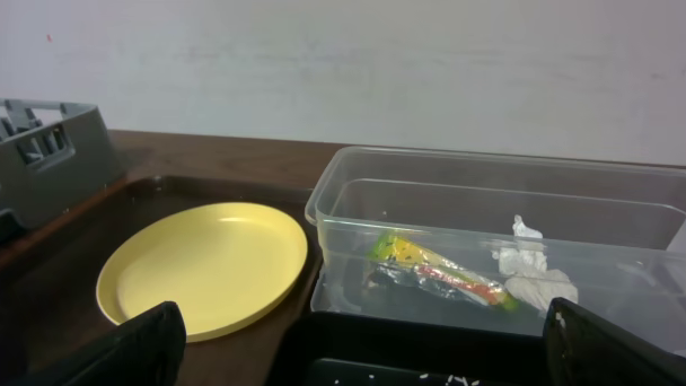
left/right shift for the yellow plate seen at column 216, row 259: 5.6 inches left.
TCP approach offset of the wrapper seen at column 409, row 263: 6.3 inches.
fingertip advance needed to reach the yellow plate: 9.2 inches.
the wrapper lateral offset from jaws: 1.5 inches right.
